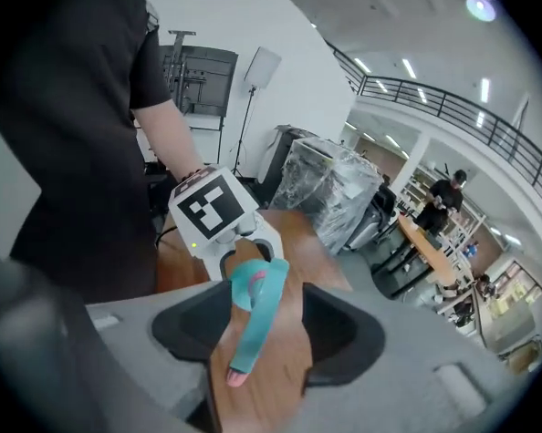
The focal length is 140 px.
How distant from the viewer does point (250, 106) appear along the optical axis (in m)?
1.288

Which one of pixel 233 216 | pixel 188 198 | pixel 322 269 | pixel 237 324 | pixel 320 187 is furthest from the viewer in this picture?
pixel 320 187

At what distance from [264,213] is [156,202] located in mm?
1086

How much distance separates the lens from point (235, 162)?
163.4 centimetres

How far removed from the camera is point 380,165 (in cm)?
419.5

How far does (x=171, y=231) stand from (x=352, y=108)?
504.7cm

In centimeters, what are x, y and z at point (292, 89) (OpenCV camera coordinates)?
(27.8, -157.5, 133.6)

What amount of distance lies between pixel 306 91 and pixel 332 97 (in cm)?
53.8

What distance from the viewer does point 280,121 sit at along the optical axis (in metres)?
1.571

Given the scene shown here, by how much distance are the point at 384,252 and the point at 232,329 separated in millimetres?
2515

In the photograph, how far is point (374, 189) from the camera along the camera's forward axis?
2.796 ft

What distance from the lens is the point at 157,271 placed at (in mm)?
291

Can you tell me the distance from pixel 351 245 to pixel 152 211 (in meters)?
2.140

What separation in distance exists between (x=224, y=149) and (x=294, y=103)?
3.576ft

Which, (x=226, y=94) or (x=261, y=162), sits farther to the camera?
(x=261, y=162)

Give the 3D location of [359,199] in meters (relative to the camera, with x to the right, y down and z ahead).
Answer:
(0.577, -0.110, 0.807)

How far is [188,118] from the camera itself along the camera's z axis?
111.3 cm

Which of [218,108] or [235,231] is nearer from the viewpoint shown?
[235,231]

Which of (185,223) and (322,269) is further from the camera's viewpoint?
(322,269)

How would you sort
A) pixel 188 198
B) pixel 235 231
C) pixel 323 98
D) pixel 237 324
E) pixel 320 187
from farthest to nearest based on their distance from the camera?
pixel 323 98
pixel 320 187
pixel 237 324
pixel 235 231
pixel 188 198

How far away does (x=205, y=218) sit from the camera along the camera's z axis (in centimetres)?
12.9

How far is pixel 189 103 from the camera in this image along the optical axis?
0.993 m

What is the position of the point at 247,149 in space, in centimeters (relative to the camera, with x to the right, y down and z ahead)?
(-29.7, -86.9, 164.9)
